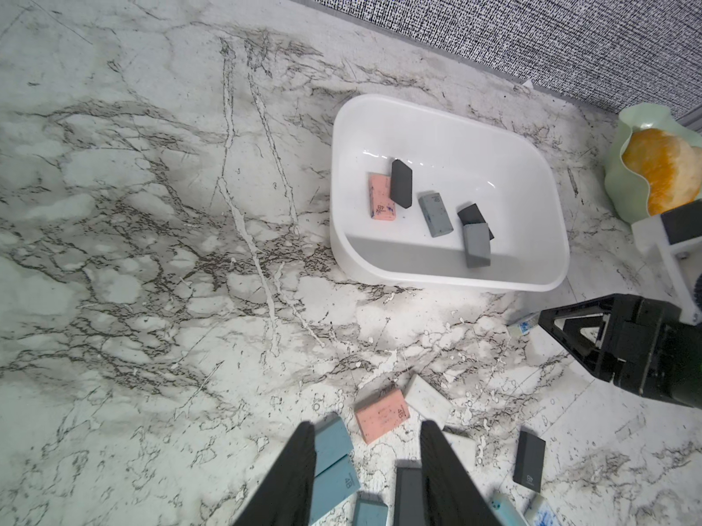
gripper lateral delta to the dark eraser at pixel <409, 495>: Right 37 mm
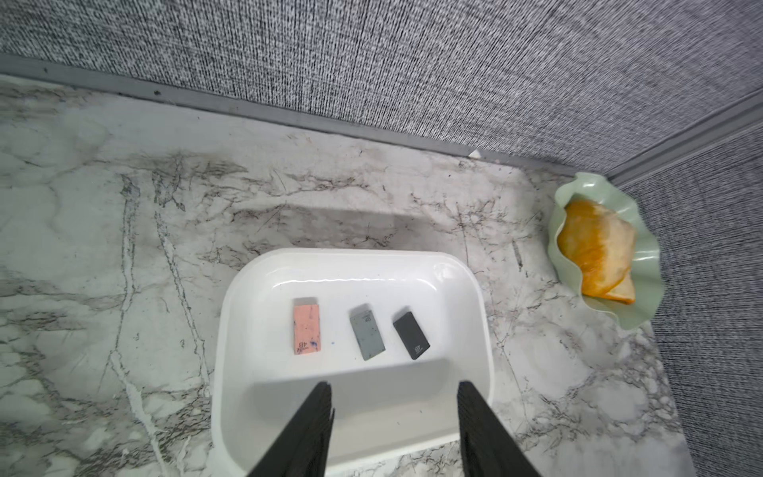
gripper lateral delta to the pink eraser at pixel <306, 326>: Left 82 mm
